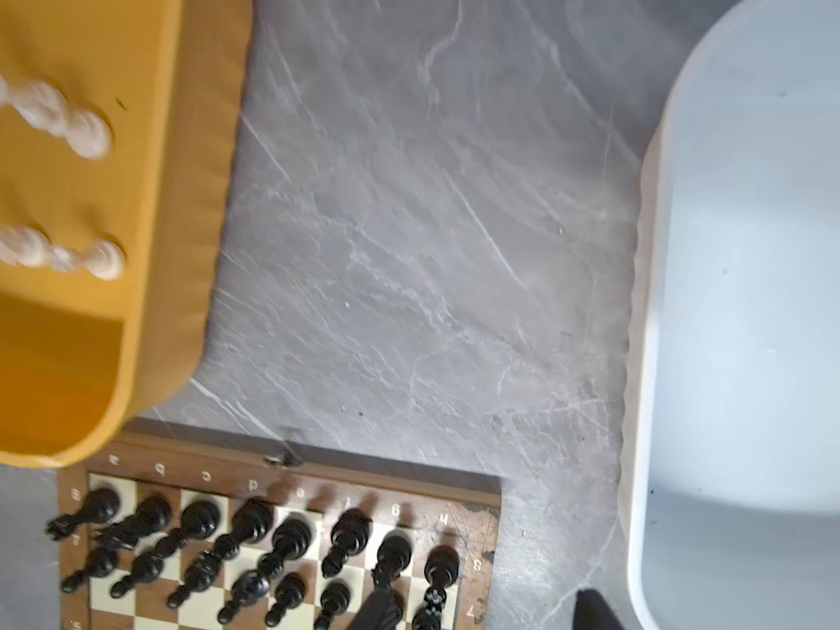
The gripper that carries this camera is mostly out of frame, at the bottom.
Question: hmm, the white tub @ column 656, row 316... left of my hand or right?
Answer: Right!

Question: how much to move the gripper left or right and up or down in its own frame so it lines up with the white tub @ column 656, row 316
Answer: Go 6.4 centimeters right and 2.7 centimeters up.

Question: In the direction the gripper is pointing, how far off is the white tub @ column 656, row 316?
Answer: The white tub @ column 656, row 316: 8.9 centimeters.

